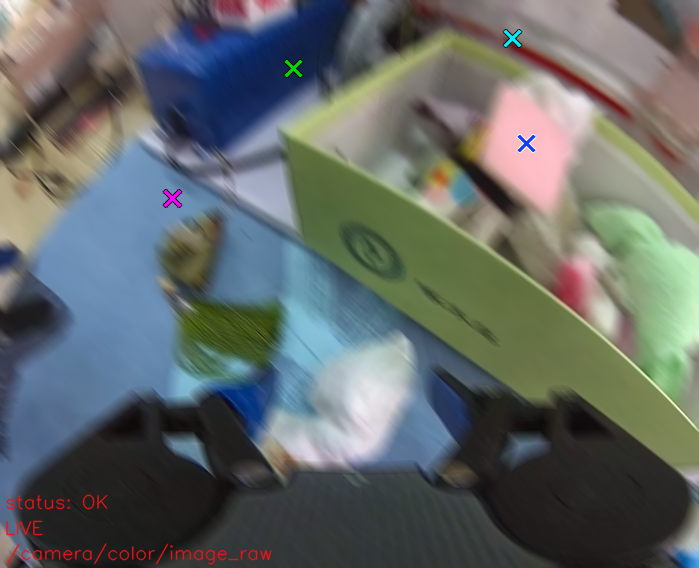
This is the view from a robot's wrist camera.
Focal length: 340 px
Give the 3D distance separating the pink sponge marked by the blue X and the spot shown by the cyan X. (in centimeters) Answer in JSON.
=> {"value_cm": 16.7}
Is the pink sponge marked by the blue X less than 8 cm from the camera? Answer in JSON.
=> {"value": false}
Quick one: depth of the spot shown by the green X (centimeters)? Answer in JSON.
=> {"value_cm": 23.7}
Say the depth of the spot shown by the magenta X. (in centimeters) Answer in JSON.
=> {"value_cm": 23.9}
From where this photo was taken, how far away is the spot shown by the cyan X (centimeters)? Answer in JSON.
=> {"value_cm": 21.3}
